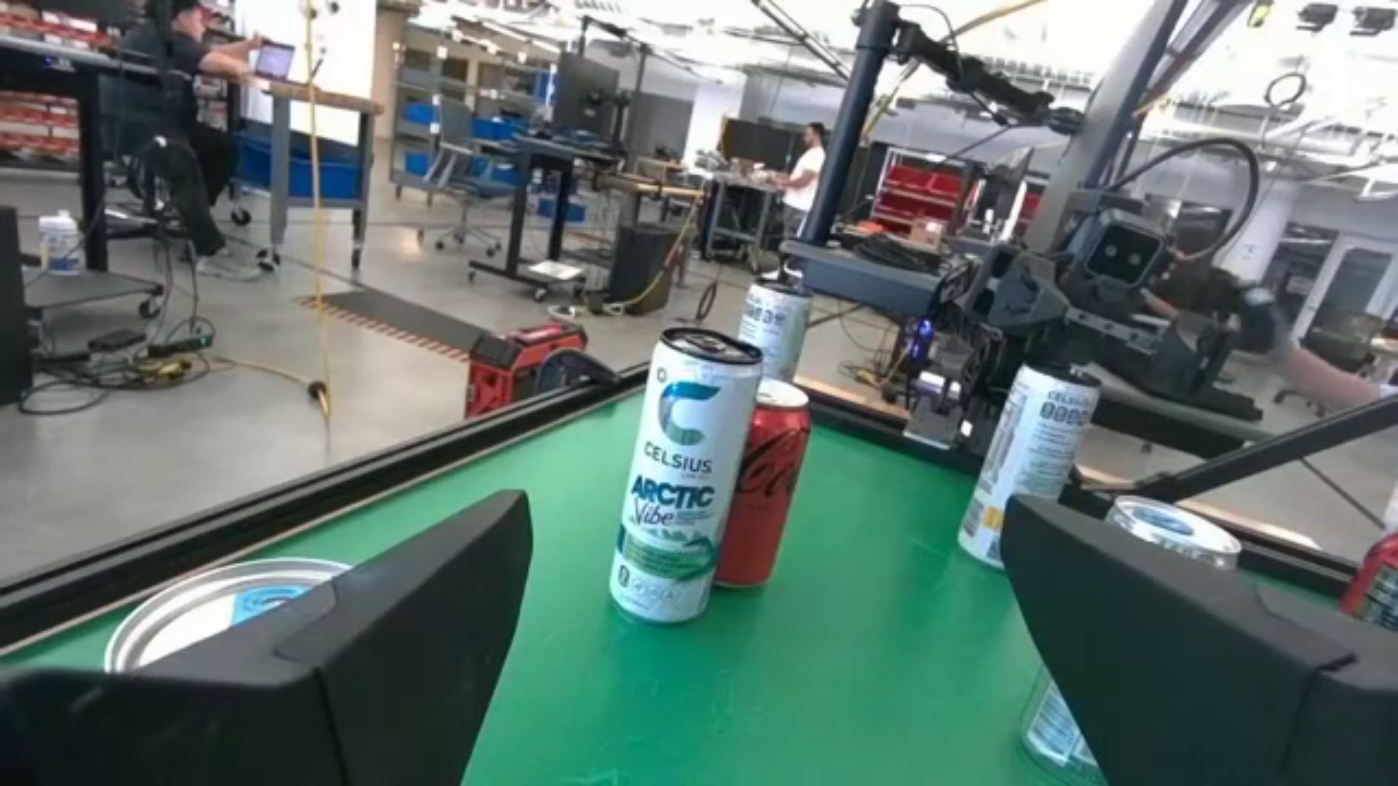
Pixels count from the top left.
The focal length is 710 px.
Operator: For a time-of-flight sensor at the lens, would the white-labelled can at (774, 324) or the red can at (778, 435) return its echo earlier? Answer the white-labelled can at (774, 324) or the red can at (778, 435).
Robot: the red can
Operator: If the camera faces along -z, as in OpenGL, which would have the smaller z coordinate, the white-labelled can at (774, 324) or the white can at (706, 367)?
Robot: the white-labelled can
